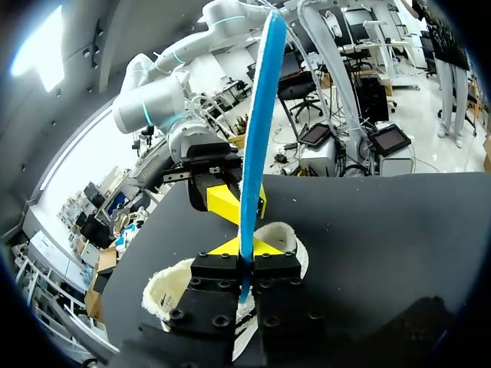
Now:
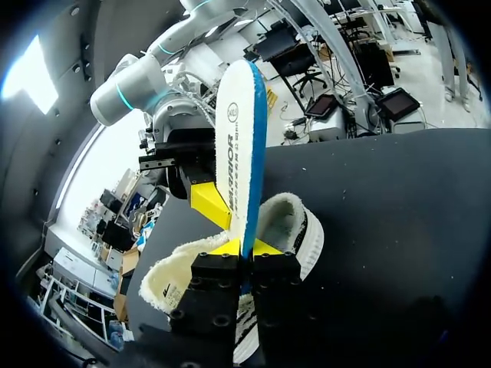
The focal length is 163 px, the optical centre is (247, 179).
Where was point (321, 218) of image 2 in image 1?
[307, 246]
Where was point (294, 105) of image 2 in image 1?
[288, 129]
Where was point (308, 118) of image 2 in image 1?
[300, 144]
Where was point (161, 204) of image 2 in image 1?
[145, 208]
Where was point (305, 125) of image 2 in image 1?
[296, 150]
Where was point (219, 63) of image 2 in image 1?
[221, 75]
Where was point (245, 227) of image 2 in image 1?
moved
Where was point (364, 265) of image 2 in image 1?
[341, 287]
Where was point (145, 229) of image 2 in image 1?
[126, 230]
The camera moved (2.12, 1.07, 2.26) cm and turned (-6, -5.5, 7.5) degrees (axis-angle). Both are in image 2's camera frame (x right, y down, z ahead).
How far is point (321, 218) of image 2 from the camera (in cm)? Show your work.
In image 1: (307, 246)
Lens distortion: too large to triangulate
Depth by eye ≈ 16.8 cm
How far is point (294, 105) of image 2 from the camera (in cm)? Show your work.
In image 1: (288, 129)
Lens distortion: too large to triangulate
Depth by eye ≈ 199.6 cm
